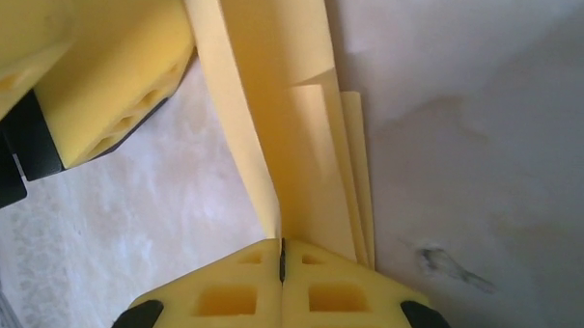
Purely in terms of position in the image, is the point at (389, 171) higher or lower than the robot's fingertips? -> higher
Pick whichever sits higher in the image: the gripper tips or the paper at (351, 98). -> the paper at (351, 98)
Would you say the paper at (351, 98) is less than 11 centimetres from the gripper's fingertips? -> yes
